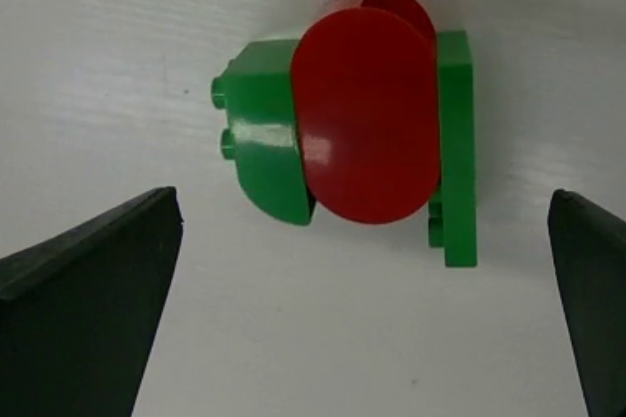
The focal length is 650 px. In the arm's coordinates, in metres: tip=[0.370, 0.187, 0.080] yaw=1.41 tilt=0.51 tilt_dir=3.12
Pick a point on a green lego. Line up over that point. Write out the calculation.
Green lego: at (252, 89)
Where the gripper would land: (375, 150)
Offset right in the picture ≈ -0.033 m
Offset up in the picture ≈ 0.017 m
Picture right, in the arm's axes = (cos(yaw), sin(yaw)) = (cos(1.41), sin(1.41)) = (0.160, 0.987)
Picture up, in the arm's axes = (-sin(yaw), cos(yaw)) = (-0.987, 0.160)
Move = offset right · picture right + offset up · picture up = -0.033 · (0.160, 0.987) + 0.017 · (-0.987, 0.160) = (-0.022, -0.030) m
New position = tip + move = (0.370, 0.187) + (-0.022, -0.030) = (0.348, 0.157) m
Distance to move = √((-0.022)² + (-0.030)²) = 0.037 m
Lined up before the move (within 0.02 m)? 0.037 ≥ 0.02, so no
